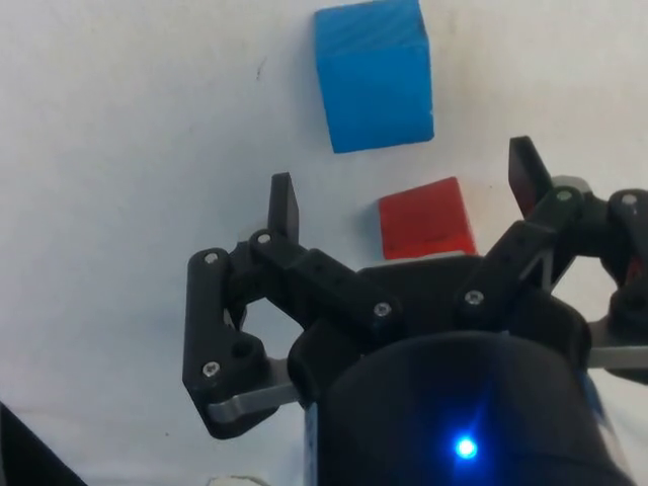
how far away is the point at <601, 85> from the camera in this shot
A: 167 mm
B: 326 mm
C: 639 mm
B
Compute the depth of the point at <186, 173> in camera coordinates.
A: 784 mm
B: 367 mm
B
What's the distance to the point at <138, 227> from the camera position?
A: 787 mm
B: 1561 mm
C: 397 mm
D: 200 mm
C
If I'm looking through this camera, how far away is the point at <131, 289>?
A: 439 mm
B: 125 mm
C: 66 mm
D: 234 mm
A
